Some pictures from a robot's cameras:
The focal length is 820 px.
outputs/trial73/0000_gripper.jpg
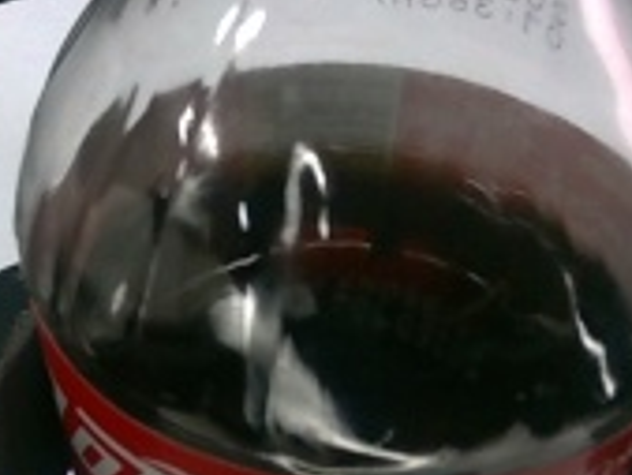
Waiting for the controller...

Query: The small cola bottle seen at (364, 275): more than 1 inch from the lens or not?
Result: yes
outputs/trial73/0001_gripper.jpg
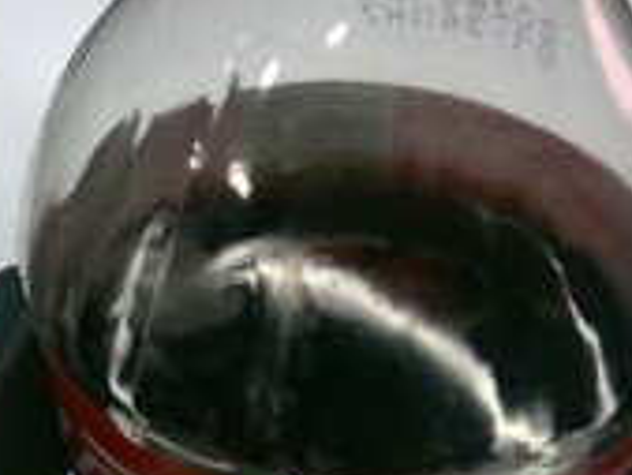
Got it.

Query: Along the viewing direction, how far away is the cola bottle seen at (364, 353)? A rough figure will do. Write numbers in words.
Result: three inches
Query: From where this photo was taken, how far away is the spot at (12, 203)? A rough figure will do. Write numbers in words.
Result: eleven inches
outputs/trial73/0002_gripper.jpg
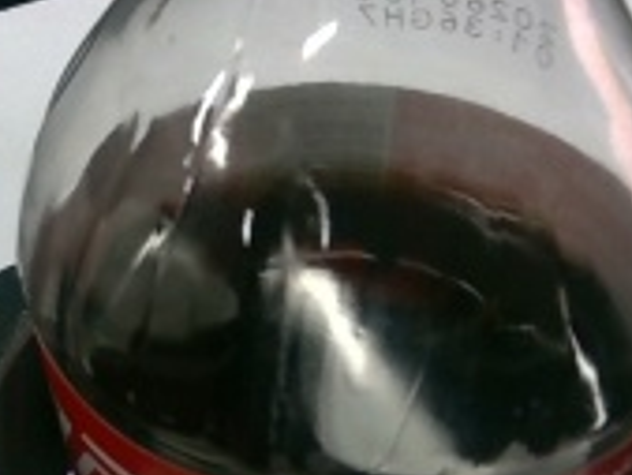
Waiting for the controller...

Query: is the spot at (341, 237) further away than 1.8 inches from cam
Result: yes
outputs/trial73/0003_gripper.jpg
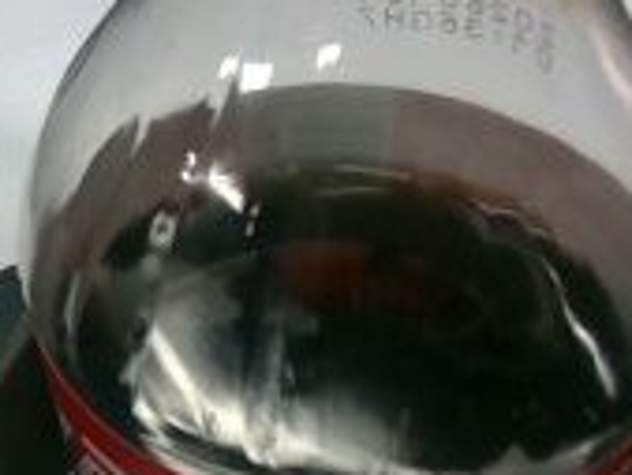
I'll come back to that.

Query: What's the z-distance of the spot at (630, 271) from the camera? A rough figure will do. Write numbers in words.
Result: three inches
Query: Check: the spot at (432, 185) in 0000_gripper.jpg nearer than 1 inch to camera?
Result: no
